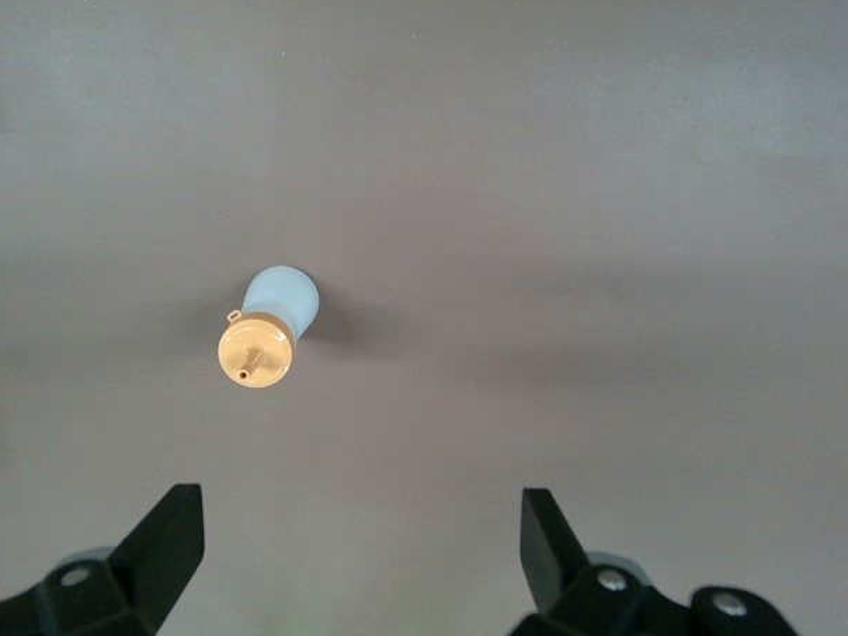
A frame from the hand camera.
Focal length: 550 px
### You're looking through the wrist camera. How would you move to aim straight at the bottle @ (268, 330)?
a. right 3.2 in / up 0.5 in
b. left 3.2 in / up 0.5 in
b. left 3.2 in / up 0.5 in

### if the hand moves 4.6 in straight ahead, does it still fall short of the bottle @ (268, 330)
a. No
b. Yes
b. Yes

